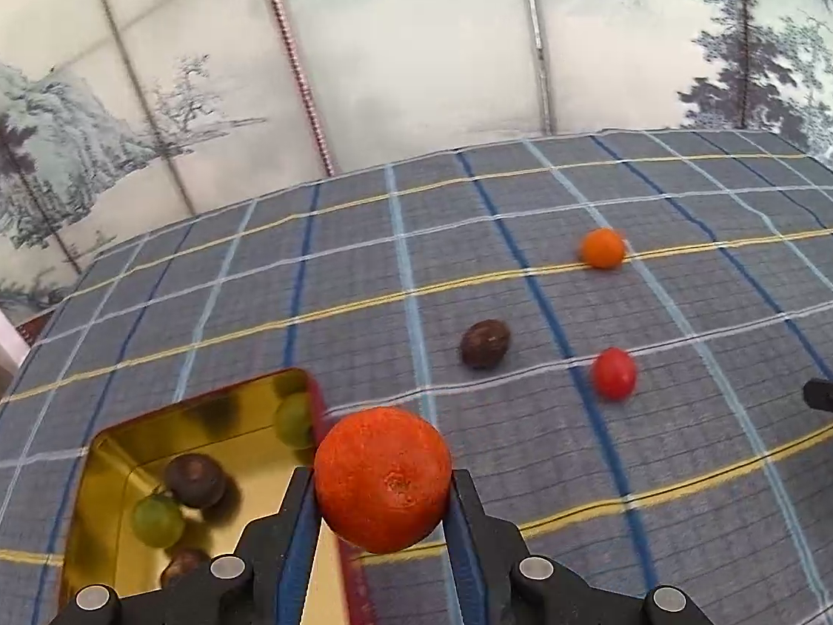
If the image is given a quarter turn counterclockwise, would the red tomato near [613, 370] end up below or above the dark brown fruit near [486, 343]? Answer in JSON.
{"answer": "above"}
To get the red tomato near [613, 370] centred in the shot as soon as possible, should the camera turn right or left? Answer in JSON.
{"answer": "right"}
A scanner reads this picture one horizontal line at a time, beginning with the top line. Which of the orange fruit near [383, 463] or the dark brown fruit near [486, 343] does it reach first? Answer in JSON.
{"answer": "the dark brown fruit"}
